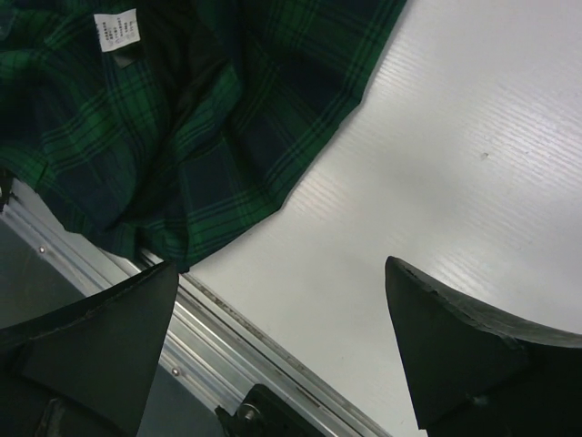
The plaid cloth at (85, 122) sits 26.3 cm from the gripper's fingertips.
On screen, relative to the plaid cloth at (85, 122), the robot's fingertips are lower.
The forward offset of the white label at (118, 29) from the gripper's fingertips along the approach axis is 20.9 cm.
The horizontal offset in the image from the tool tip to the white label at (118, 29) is 12.8 cm to the left.
